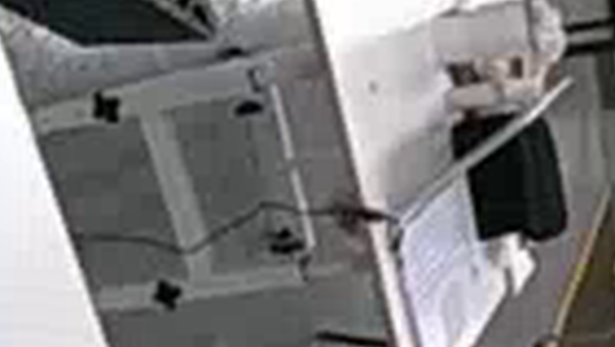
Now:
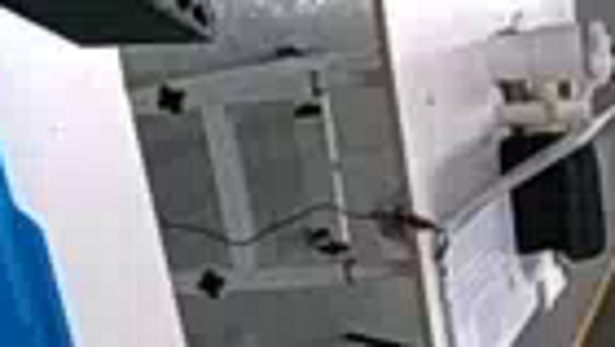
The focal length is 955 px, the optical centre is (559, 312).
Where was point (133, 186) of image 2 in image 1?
[36, 198]
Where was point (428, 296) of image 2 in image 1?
[386, 289]
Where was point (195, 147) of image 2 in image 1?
[143, 155]
